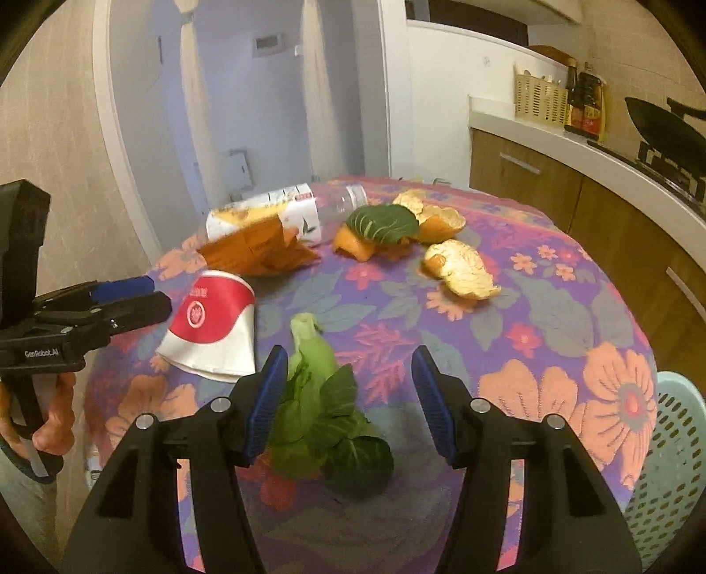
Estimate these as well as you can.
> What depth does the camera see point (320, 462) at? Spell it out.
four inches
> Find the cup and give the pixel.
(208, 326)
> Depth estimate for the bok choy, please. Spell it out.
five inches
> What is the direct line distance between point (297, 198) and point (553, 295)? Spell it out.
ten inches
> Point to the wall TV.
no wall TV in this image
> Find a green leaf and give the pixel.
(382, 222)
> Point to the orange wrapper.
(260, 251)
